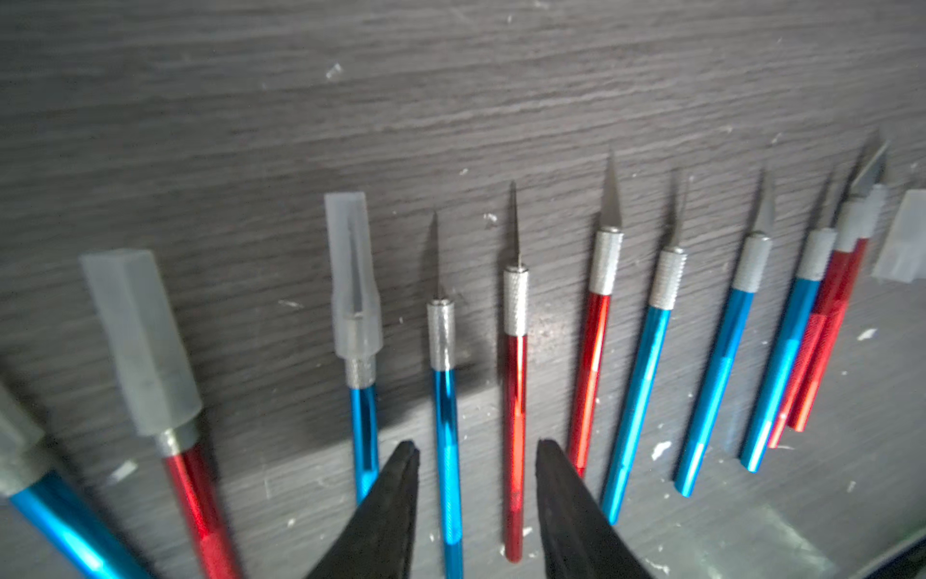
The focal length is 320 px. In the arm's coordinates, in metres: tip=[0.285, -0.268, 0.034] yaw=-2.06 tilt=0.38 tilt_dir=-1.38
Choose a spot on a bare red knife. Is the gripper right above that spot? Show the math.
Bare red knife: pixel (514, 427)
Going straight down, the gripper lands at: (460, 434)
Offset right in the image ≈ 0.019 m
Offset up in the image ≈ -0.002 m
Image right, in the arm's axes = (cos(yaw), sin(yaw)) = (cos(-2.06), sin(-2.06)) = (-0.470, -0.883)
Image up, in the arm's axes = (-sin(yaw), cos(yaw)) = (0.883, -0.470)
Move = offset right × image right + offset up × image up = 0.019 × (-0.470, -0.883) + (-0.002) × (0.883, -0.470) = (-0.011, -0.016) m
New position = tip + move = (0.285, -0.268) + (-0.011, -0.016) = (0.274, -0.284) m
Distance to move = √((-0.011)² + (-0.016)²) = 0.019 m
Lined up (within 0.02 m)? 0.019 < 0.02, so yes
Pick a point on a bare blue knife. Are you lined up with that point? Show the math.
Bare blue knife: pixel (445, 427)
Going straight down, the gripper lands at: (460, 434)
Offset right in the image ≈ -0.005 m
Offset up in the image ≈ 0.003 m
Image right, in the arm's axes = (cos(yaw), sin(yaw)) = (cos(-2.06), sin(-2.06)) = (-0.470, -0.883)
Image up, in the arm's axes = (-sin(yaw), cos(yaw)) = (0.883, -0.470)
Move = offset right × image right + offset up × image up = -0.005 × (-0.470, -0.883) + 0.003 × (0.883, -0.470) = (0.005, 0.003) m
New position = tip + move = (0.285, -0.268) + (0.005, 0.003) = (0.290, -0.265) m
Distance to move = √(0.005² + 0.003²) = 0.006 m
Lined up (within 0.02 m)? 0.006 < 0.02, so yes
